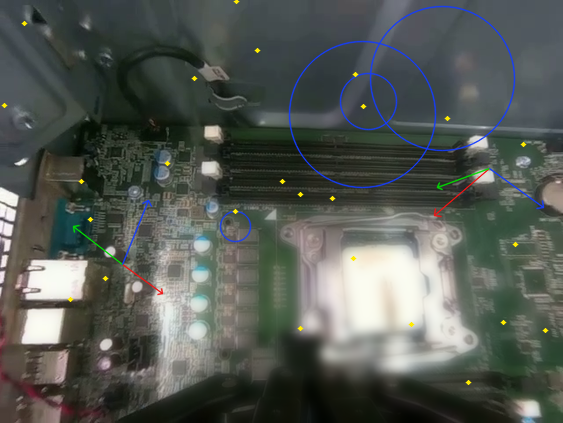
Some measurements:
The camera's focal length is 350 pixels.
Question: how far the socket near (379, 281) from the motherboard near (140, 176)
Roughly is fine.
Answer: 14 cm

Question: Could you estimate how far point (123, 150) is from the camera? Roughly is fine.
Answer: 19 cm

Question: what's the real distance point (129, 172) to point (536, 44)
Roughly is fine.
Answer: 20 cm

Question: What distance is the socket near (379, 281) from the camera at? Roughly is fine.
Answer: 18 cm

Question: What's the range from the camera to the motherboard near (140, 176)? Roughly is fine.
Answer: 19 cm

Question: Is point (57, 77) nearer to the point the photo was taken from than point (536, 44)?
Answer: yes

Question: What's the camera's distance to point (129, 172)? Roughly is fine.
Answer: 19 cm

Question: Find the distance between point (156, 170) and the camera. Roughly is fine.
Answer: 18 cm

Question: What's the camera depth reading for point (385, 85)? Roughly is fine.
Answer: 17 cm

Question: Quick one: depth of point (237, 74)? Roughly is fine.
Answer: 17 cm

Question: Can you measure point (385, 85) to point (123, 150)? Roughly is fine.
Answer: 14 cm

